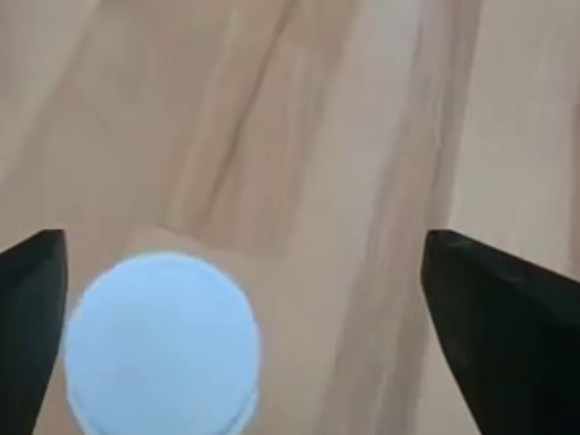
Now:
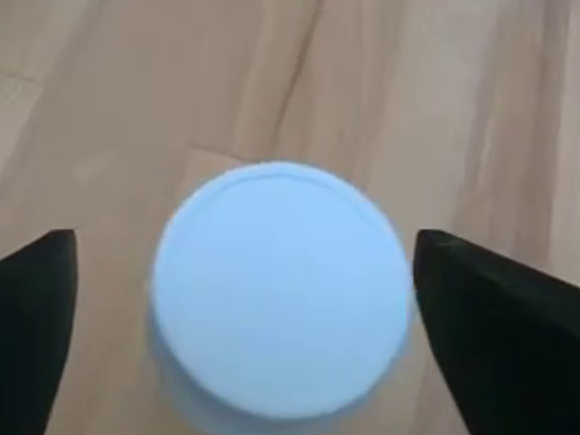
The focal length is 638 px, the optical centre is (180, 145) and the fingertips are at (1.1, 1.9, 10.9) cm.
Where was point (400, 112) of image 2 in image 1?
[315, 194]
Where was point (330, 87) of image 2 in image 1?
[256, 170]
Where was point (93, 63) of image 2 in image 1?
[53, 142]
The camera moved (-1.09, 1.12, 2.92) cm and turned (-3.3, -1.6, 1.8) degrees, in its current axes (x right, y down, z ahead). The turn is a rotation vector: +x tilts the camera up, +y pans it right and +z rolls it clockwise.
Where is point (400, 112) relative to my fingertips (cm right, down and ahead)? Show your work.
In image 1: (315, 194)
Lens distortion: small
Corrected for the turn = (315, 194) rotated by (3.3, 1.6, -1.8) degrees = (334, 153)
Shift in x = 334 - 400 = -66 px
Pixels from centre = 334 - 180 = 154 px
Depth = (focal length * move right - pixels from centre * move ahead) / shift = (638 * (-1.09) - 154 * 2.92) / (-66) = (-695.42 - 449.68) / (-66) = -1145.1 / (-66) = 17.3 cm
Right of the camera = (x - centre x) * depth / focal length = (400 - 180) * 17.3 / 638 = 6.0 cm
Down from the camera = (y - centre y) * depth / focal length = (112 - 145) * 17.3 / 638 = -0.9 cm
Offset = (right, down, depth) - fingertips = (6.0, -0.9, 17.3) - (1.1, 1.9, 10.9) = (4.9, -2.8, 6.4) cm
Between the fingers? no
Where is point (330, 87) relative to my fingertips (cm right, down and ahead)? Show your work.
In image 1: (256, 170)
Lens distortion: small
Corrected for the turn = (256, 170) rotated by (3.3, 1.6, -1.8) degrees = (274, 131)
Shift in x = 274 - 330 = -56 px
Pixels from centre = 274 - 180 = 94 px
Depth = (focal length * move right - pixels from centre * move ahead) / shift = (638 * (-1.09) - 94 * 2.92) / (-56) = (-695.42 - 274.48) / (-56) = -969.9 / (-56) = 17.3 cm
Right of the camera = (x - centre x) * depth / focal length = (330 - 180) * 17.3 / 638 = 4.1 cm
Down from the camera = (y - centre y) * depth / focal length = (87 - 145) * 17.3 / 638 = -1.6 cm
Offset = (right, down, depth) - fingertips = (4.1, -1.6, 17.3) - (1.1, 1.9, 10.9) = (3.0, -3.5, 6.4) cm
Between the fingers? no
